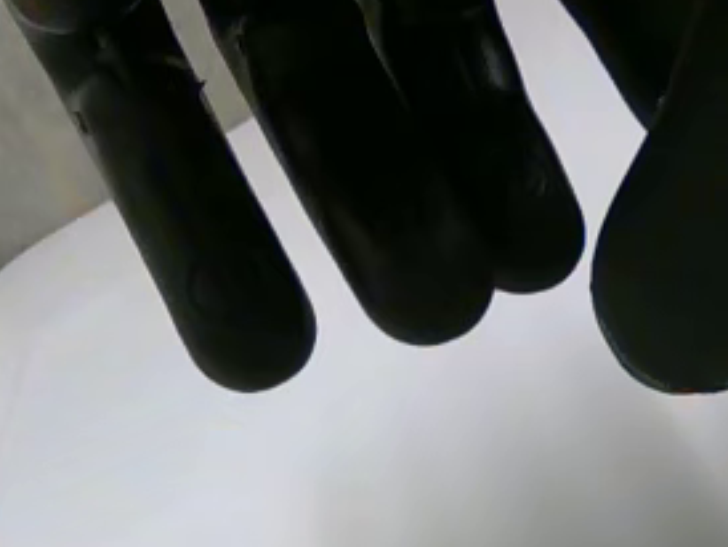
- Check whether the distance from the camera to pixel (14, 293) is below 100 cm. Yes or no?
- Yes.
- How far back from the lens is pixel (577, 322)?
- 33.6 cm.
- Measured from the camera, is pixel (62, 322) farther than pixel (33, 266)? Yes or no?
- No.
